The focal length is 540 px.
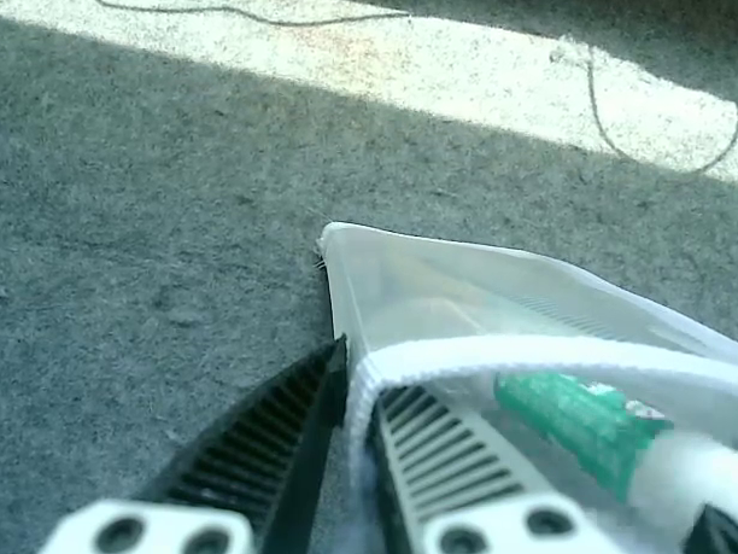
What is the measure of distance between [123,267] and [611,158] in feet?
0.95

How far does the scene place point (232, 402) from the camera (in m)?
0.29

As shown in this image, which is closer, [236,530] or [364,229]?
[236,530]

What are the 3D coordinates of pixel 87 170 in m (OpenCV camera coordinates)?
(-0.159, -0.060, 0.307)

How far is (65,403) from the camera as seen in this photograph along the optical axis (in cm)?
28.1

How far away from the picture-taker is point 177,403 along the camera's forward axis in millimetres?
284

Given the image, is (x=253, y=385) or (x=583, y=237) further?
(x=583, y=237)

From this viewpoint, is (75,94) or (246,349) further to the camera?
(75,94)

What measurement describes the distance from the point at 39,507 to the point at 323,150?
23.8 centimetres

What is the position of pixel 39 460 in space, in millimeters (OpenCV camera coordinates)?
(-166, 92, 274)

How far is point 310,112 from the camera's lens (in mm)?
324

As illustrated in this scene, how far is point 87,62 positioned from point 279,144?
0.407 feet

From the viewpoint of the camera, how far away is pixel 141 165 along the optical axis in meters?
0.31

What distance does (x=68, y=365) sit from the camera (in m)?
0.28

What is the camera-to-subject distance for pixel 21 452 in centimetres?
27.4

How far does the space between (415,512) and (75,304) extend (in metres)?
0.27

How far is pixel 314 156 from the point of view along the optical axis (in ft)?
1.04
